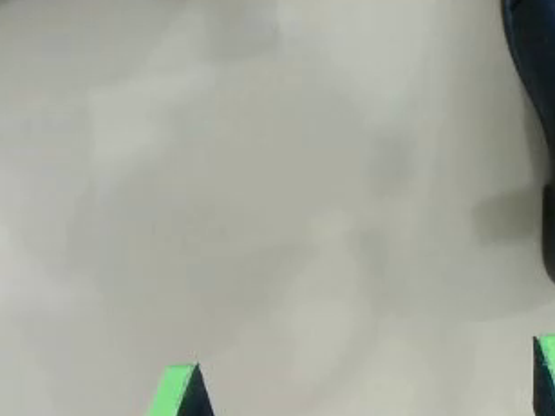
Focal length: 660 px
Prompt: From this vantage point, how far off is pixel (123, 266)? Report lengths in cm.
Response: Roughly 37.6cm from the viewpoint.

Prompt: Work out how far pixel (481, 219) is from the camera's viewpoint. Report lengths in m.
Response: Roughly 0.388m from the viewpoint.

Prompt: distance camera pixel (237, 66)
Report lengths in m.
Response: 0.356m.

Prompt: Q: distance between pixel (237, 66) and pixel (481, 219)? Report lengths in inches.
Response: About 6.8in, straight-line.

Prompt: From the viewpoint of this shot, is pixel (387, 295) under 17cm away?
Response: nope

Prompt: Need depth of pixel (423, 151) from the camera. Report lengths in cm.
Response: 37.5cm or so.

